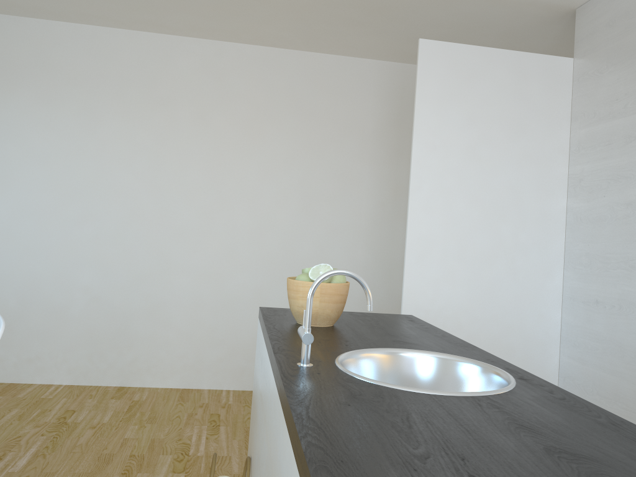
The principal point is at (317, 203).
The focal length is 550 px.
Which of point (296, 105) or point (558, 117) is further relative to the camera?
point (296, 105)

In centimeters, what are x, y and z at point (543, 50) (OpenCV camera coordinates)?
(165, -112, 403)

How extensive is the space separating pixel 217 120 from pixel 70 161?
1139mm

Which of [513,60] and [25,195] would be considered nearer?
[513,60]

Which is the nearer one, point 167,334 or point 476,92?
point 476,92

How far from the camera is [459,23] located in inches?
143

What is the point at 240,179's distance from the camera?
4.31m

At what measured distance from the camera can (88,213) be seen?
4.13 meters

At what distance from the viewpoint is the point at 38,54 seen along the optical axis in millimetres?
4128

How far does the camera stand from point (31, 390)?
12.6 feet

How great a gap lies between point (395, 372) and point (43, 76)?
12.4 feet

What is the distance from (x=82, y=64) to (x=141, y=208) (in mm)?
1183

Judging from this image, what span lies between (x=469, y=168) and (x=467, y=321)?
870 mm

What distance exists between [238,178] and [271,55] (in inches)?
40.2

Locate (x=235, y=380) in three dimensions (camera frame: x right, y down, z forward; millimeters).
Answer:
(-634, 1360, 4234)

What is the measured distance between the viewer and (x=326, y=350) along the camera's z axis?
138 centimetres

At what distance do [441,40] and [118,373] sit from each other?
3.42 m

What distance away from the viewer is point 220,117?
14.1 feet

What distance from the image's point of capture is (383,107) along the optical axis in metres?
4.50

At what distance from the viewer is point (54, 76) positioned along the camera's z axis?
4.14 metres

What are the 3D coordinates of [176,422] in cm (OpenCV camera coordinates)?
(-89, 137, 344)
